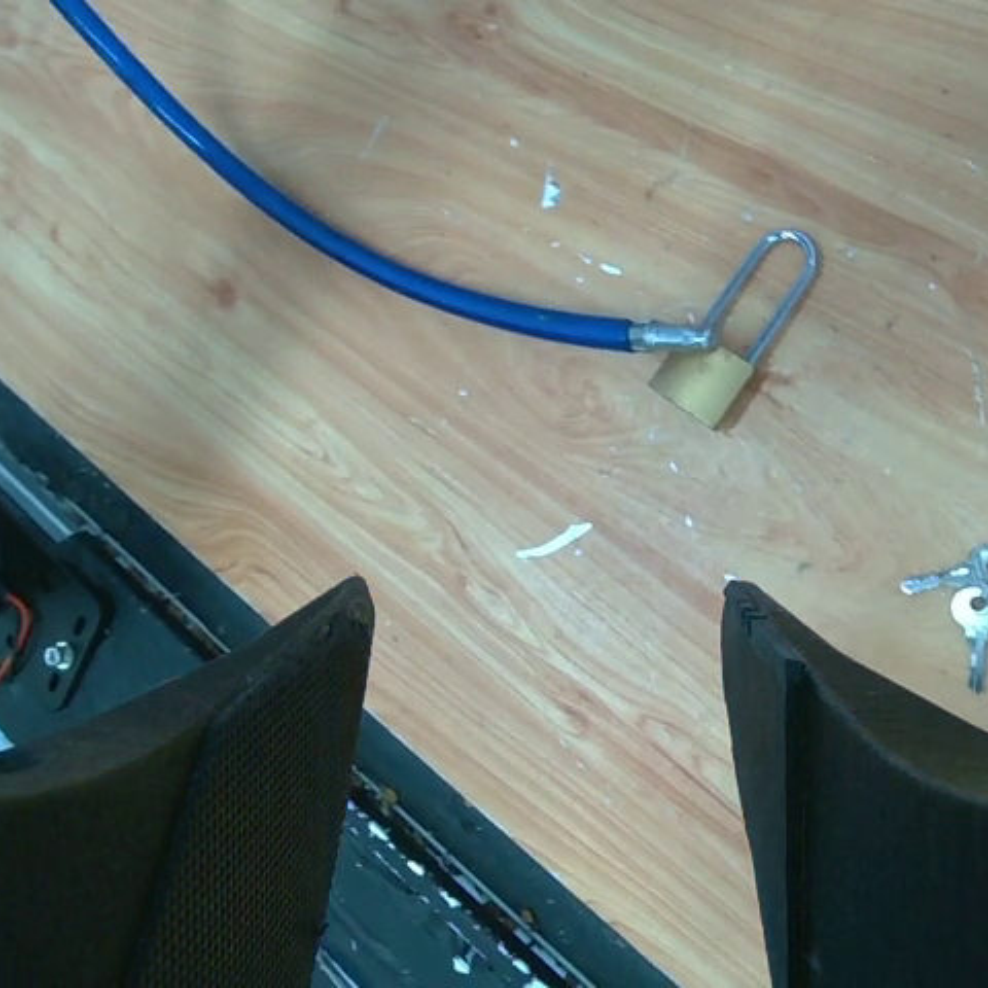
Sweeping left in the camera image, does the gripper travel toward or away from the brass padlock?
1: away from 2: toward
Answer:
1
To bring the brass padlock toward the small silver key located at column 976, row 616, should the gripper drag it leftward in the image?
1: yes 2: no
Answer:
2
If someone said the camera shows the small silver key located at column 976, row 616 on the gripper's right, would you disagree or agree?
1: agree 2: disagree
Answer:
1
